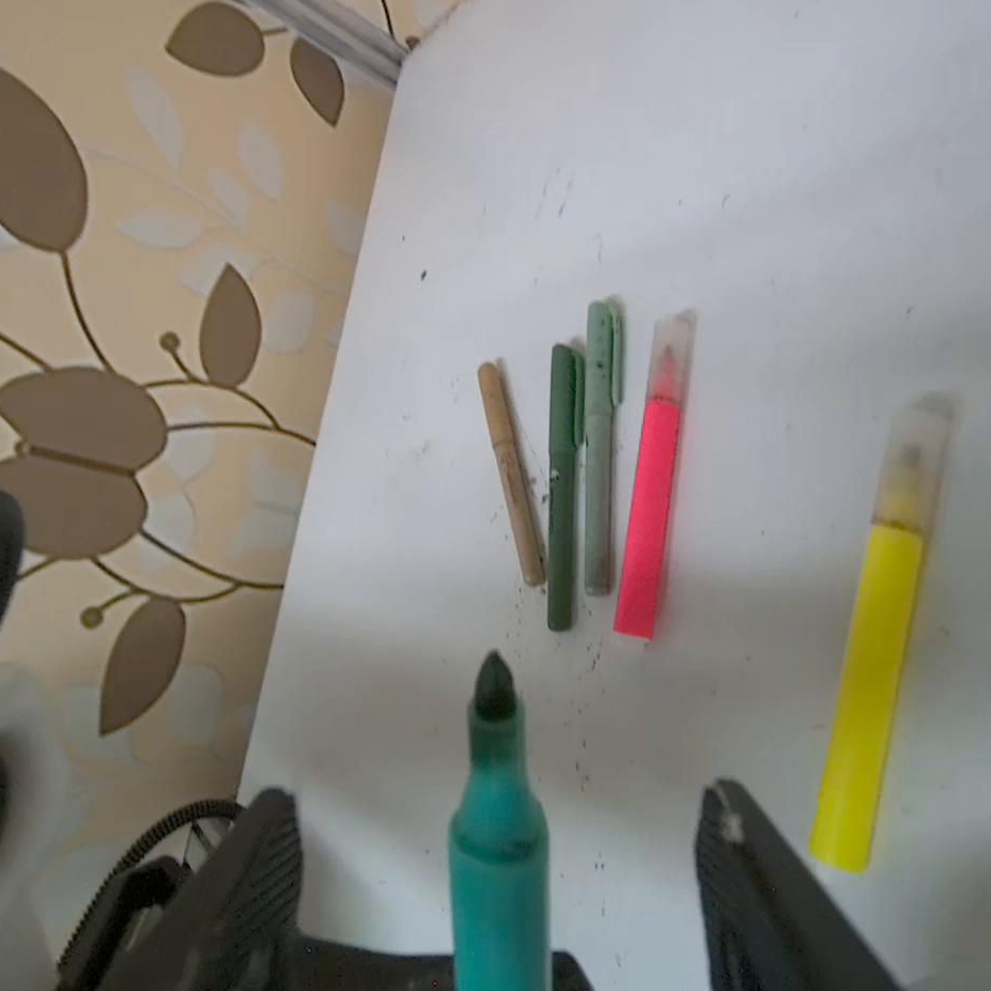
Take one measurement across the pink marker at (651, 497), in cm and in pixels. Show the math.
Real size ≈ 13.4 cm
Edges: (633, 636), (675, 315)
Apparent size = sqrt((675 - 633)^2 + (636 - 315)^2) = 324 px
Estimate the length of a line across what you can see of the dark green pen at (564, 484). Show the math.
Real size ≈ 13.4 cm
Edges: (560, 630), (568, 345)
Apparent size = sqrt((568 - 560)^2 + (630 - 345)^2) = 285 px
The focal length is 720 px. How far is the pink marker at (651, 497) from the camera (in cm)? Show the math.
Depth = focal length * real size / apparent size = 720 * 13.4 / 324 = 29.8 cm
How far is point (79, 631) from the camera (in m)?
0.597
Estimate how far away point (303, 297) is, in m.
0.738
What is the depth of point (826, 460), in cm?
25.4
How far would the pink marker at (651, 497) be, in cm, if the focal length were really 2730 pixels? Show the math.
Depth = focal length * real size / apparent size = 2730 * 13.4 / 324 = 112.9 cm
